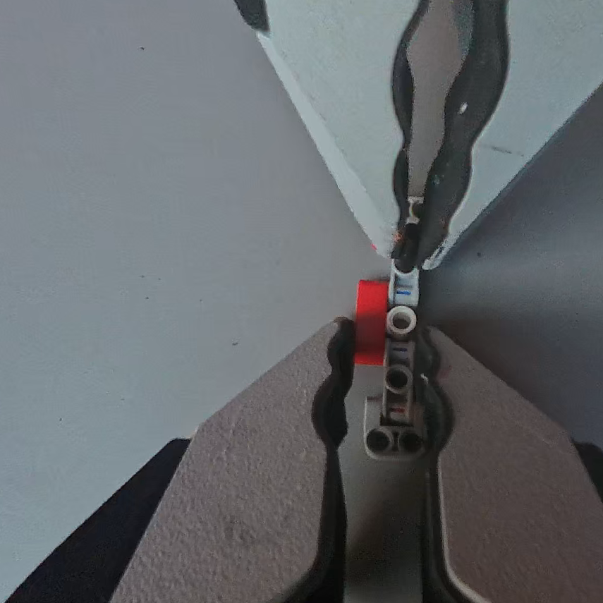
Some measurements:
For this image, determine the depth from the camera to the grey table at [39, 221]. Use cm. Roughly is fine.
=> Roughly 18 cm from the viewpoint.
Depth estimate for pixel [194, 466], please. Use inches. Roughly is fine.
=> 4 in, roughly.
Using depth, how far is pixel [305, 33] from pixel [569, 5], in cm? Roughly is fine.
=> 4 cm
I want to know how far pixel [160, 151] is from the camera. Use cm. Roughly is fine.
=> Pixel [160, 151] sits about 18 cm away.
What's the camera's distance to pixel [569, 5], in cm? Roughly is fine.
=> Pixel [569, 5] sits about 9 cm away.
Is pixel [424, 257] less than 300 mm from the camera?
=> yes
